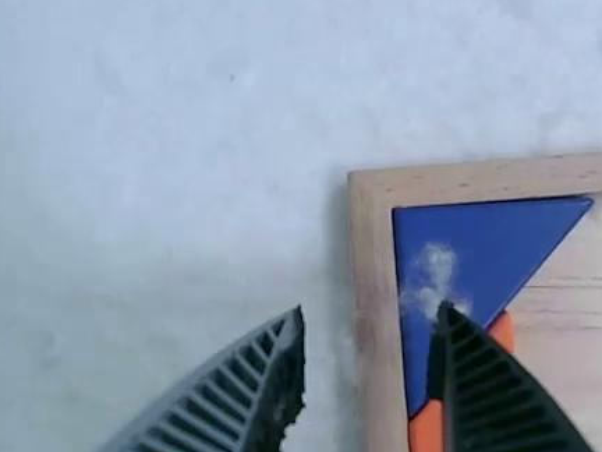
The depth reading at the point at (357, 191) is 14 cm.
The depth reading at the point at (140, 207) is 15 cm.
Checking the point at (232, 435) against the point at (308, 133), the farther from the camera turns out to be the point at (308, 133).
